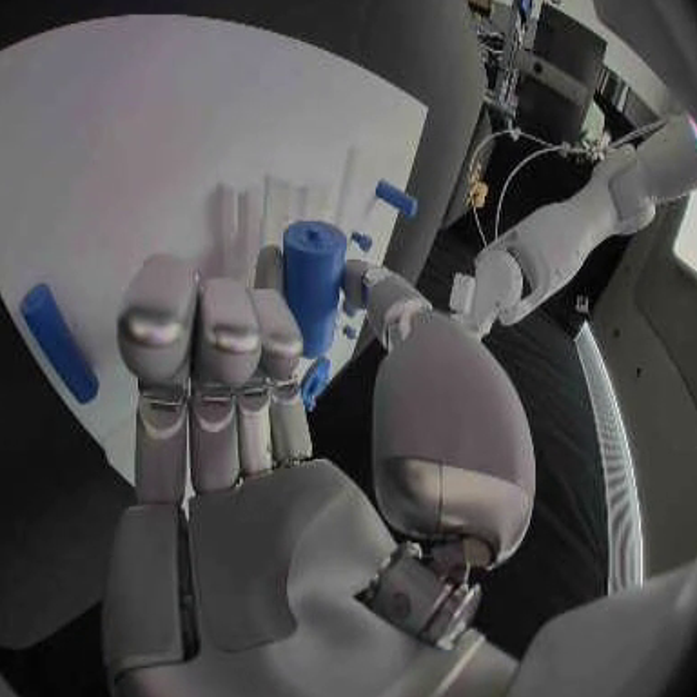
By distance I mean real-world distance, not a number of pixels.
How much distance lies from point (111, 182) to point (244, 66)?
73 millimetres

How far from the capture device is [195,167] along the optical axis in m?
0.085

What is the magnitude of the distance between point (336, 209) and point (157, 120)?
150 millimetres

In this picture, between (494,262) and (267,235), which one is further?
(494,262)

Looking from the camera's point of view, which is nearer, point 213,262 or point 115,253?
point 115,253

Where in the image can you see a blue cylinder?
(316, 276)

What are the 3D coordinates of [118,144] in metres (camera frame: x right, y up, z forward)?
(-0.085, 0.061, 0.051)

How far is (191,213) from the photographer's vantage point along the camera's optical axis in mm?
95

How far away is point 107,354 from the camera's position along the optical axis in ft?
0.283

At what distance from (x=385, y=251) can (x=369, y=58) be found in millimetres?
237

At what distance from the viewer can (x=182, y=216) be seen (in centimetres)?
9.2

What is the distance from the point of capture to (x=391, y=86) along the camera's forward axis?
167 millimetres

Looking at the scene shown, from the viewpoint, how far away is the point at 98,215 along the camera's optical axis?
0.057 meters

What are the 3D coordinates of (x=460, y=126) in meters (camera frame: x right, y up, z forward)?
(0.241, 0.350, 0.391)

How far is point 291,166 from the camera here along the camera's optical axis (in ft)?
0.432

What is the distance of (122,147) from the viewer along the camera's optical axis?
0.053m

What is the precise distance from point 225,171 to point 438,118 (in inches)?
13.43

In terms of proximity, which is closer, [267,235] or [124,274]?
[124,274]
